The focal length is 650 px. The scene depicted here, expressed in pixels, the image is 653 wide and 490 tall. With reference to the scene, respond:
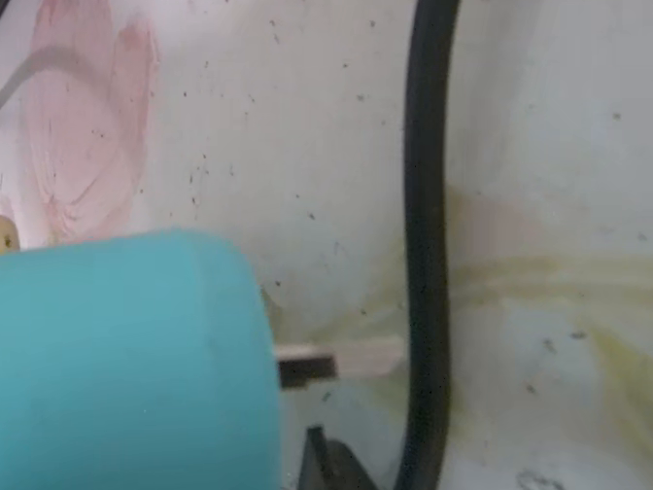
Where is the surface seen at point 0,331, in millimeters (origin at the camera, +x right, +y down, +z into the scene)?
(-33, 9, 63)

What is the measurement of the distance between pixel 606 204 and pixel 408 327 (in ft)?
0.135

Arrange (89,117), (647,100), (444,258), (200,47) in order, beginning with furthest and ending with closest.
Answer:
(89,117)
(200,47)
(444,258)
(647,100)

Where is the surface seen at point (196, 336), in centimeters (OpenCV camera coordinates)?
(-1.3, 0.8, 6.7)

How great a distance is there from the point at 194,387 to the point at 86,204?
7.62 inches

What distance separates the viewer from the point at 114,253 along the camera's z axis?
7.2 cm

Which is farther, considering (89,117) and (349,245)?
(89,117)

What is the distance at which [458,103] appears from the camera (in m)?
0.131

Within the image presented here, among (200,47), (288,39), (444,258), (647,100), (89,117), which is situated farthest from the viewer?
(89,117)

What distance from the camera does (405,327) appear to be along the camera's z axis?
14.6 cm

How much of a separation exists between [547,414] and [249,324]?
74mm

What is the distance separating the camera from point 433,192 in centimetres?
13.2

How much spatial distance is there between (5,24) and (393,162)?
240 millimetres

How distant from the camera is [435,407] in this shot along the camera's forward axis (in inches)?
5.51

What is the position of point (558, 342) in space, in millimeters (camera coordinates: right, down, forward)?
(36, 13, 126)

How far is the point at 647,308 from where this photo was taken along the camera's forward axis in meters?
0.116

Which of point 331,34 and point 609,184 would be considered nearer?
point 609,184

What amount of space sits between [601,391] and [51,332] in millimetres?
90

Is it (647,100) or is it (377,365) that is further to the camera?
(377,365)

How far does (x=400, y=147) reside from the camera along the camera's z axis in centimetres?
14.1

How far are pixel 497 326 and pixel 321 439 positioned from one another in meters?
0.043

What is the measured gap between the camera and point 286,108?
0.161m

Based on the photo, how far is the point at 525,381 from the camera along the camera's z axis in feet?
0.429
